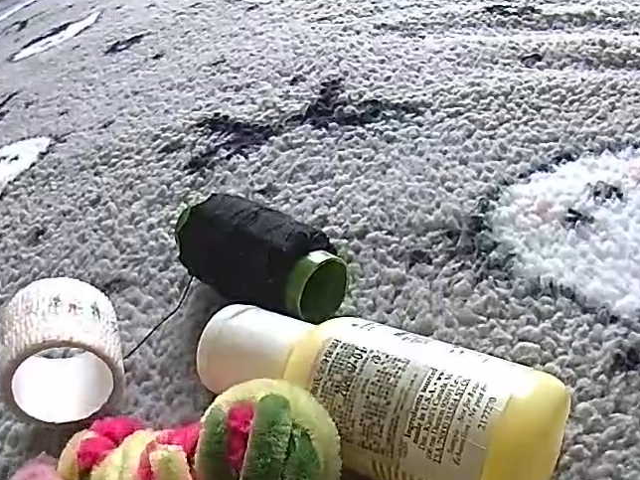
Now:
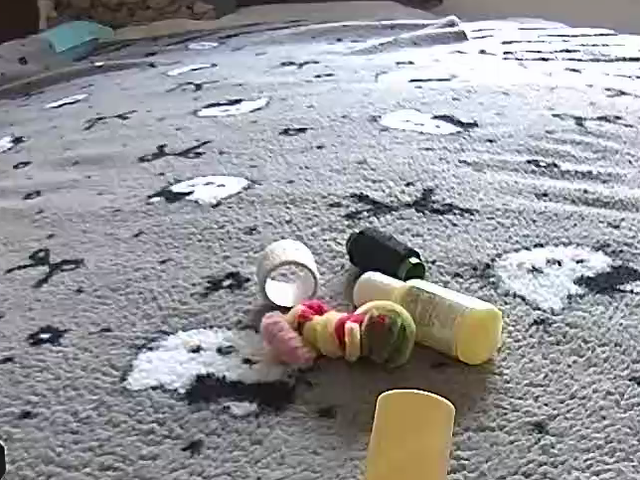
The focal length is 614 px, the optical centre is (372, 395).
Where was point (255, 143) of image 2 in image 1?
[73, 77]
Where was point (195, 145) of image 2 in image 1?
out of view
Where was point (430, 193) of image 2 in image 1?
[336, 87]
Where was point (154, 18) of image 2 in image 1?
out of view
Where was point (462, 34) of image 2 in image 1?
out of view
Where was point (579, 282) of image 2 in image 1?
out of view
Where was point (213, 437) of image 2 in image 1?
out of view
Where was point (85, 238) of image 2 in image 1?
out of view
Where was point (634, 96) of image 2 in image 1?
out of view
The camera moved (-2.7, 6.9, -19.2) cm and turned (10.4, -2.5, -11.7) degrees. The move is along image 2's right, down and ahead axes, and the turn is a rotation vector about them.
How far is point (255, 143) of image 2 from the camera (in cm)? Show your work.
In image 1: (73, 77)
Lens distortion: too large to triangulate
Depth ≈ 56.8 cm
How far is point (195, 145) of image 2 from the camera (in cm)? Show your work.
In image 1: out of view, so can't triangulate
Depth ≈ 58.9 cm
